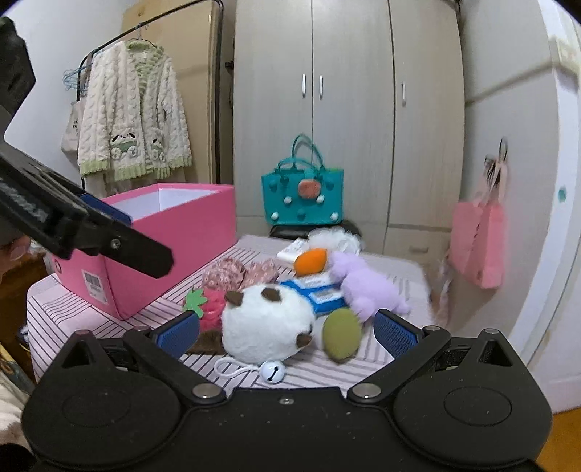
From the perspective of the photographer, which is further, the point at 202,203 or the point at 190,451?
the point at 202,203

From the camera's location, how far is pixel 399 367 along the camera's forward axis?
2.63 inches

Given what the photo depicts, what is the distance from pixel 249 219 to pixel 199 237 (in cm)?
85.8

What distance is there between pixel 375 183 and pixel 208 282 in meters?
0.99

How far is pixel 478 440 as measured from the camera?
3.2cm

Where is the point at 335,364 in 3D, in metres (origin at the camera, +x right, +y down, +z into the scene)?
(0.046, 0.104, 0.235)

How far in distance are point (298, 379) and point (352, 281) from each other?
123 millimetres

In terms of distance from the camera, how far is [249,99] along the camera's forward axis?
1040 mm

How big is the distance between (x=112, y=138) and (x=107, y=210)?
952mm

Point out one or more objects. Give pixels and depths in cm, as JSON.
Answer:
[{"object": "panda plush", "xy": [267, 328], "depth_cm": 20.7}]

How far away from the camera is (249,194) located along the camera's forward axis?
1199 millimetres

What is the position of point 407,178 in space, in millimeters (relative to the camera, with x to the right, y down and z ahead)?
(529, -324, 1066)

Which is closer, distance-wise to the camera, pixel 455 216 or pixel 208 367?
pixel 208 367

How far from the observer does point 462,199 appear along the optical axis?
1.03 meters

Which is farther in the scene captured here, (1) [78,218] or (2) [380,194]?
(2) [380,194]

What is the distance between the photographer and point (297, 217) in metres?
1.03

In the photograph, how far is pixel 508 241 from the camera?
0.63 m

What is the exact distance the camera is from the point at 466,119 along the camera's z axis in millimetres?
942
